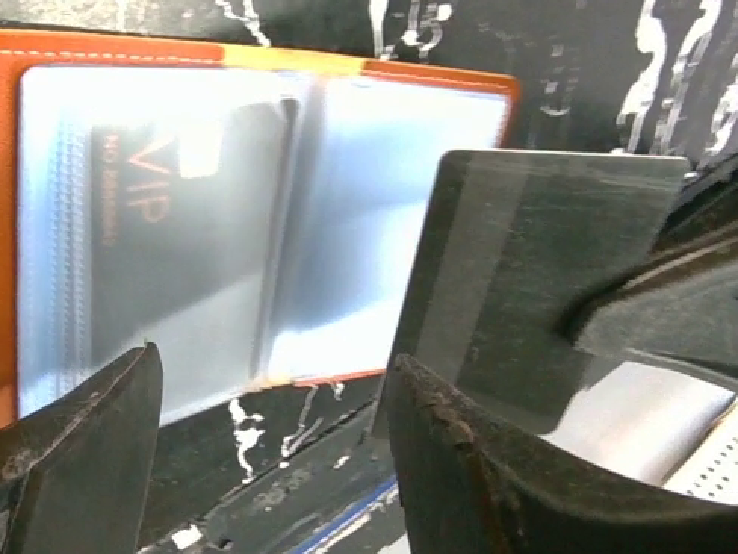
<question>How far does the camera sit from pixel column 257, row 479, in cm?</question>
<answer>24.1 cm</answer>
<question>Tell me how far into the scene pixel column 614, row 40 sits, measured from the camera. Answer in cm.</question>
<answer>26.5 cm</answer>
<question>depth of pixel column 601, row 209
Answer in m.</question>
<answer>0.148 m</answer>
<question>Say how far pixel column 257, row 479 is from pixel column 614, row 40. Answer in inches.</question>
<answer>8.5 in</answer>
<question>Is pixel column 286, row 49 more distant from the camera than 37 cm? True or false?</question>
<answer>false</answer>
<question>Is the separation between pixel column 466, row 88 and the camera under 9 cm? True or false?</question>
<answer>false</answer>
